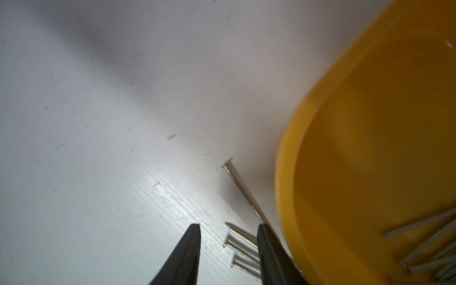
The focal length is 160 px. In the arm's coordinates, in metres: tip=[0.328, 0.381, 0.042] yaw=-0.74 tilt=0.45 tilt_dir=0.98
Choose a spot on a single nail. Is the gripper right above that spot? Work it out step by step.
Single nail: pixel (243, 187)
Spot straight below the gripper: (232, 211)
Offset right in the image: about 0.008 m
Offset up in the image: about 0.018 m
Image right, in the arm's axes = (cos(yaw), sin(yaw)) = (cos(-0.74), sin(-0.74)) = (0.738, -0.674)
Image up, in the arm's axes = (-sin(yaw), cos(yaw)) = (0.674, 0.738)
Move = offset right * image right + offset up * image up = 0.008 * (0.738, -0.674) + 0.018 * (0.674, 0.738) = (0.018, 0.008) m
Goal = tip + move = (0.328, 0.381) + (0.018, 0.008) = (0.346, 0.389) m
Distance to move = sqrt(0.018^2 + 0.008^2) = 0.01970 m
Lined up (within 0.02 m)? 0.01970 < 0.02, so yes
